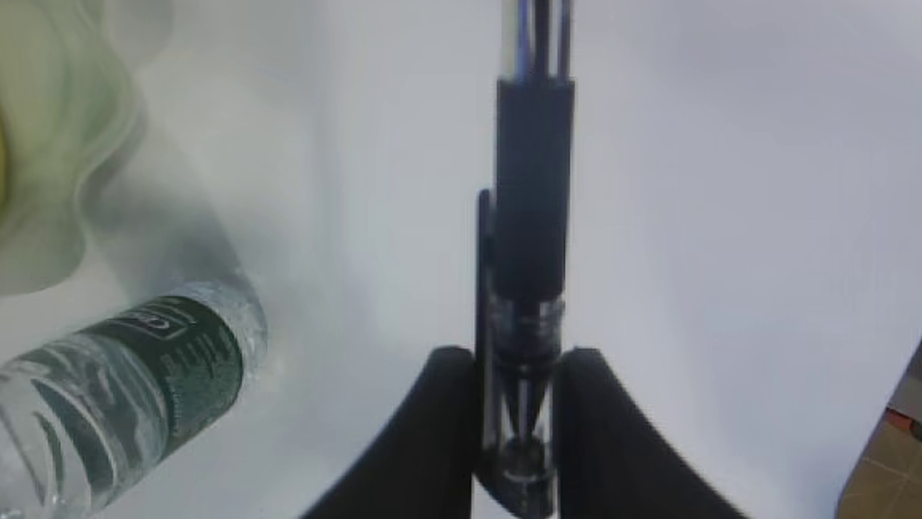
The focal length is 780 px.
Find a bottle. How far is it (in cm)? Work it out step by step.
Location: (96, 405)
Edge pixels: (86, 330), (145, 471)
Apparent size = √((145 - 86)² + (471 - 330)²) = 153 px
Real size ≈ 5.6 cm
Distance from the camera = focal length · real size / apparent size = 780 · 5.6 / 153 = 28.5 cm
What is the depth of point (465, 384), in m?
0.106
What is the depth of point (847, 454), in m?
0.330
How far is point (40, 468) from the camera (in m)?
0.240
